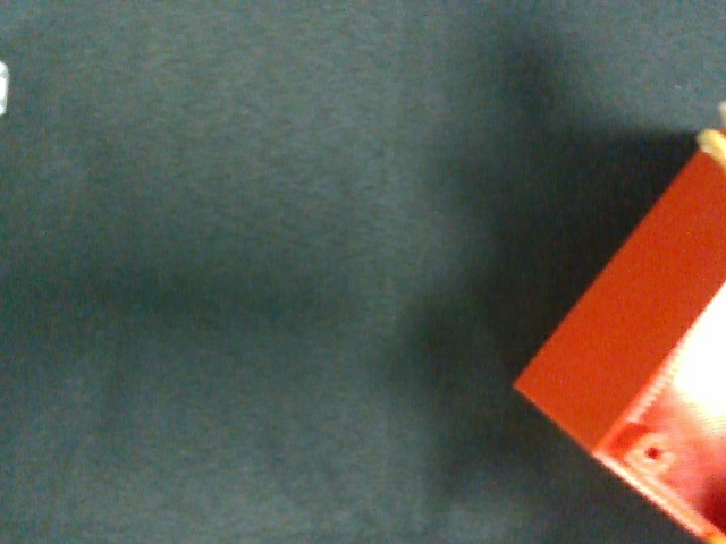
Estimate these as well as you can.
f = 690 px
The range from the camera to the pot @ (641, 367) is 15cm.
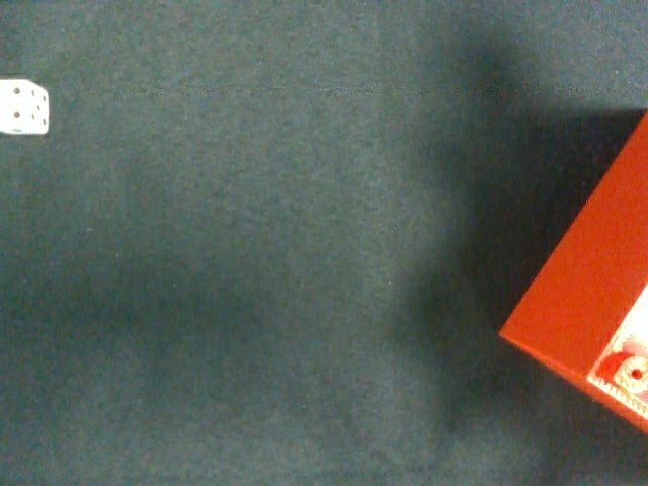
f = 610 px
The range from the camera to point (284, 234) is 23cm.
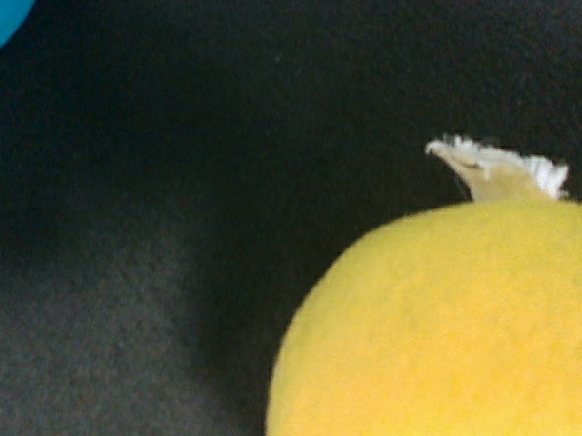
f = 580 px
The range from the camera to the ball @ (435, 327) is 7cm.
